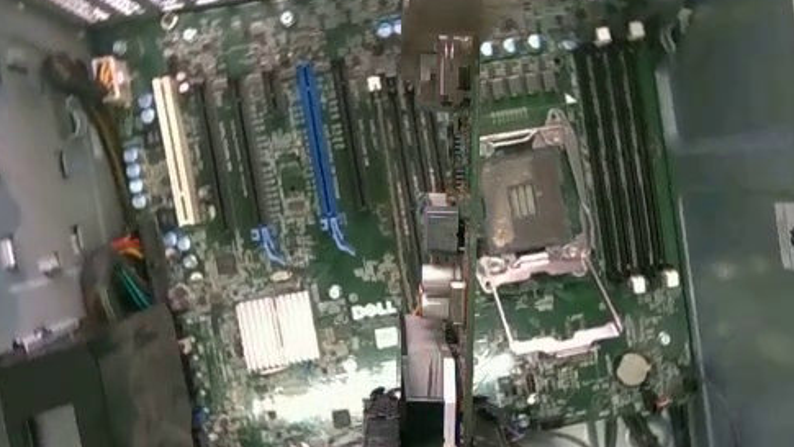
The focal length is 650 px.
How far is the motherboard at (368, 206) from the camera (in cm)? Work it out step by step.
Physical size ≈ 30.4 cm
Opposite edges: (162, 239), (663, 159)
Size in pixels = √((663 - 162)² + (239 - 159)²) = 507 px
Distance = focal length · physical size / size in pixels = 650 · 30.4 / 507 = 39.0 cm
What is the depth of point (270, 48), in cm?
38.2
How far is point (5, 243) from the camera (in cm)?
26.5
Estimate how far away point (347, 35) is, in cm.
38.2
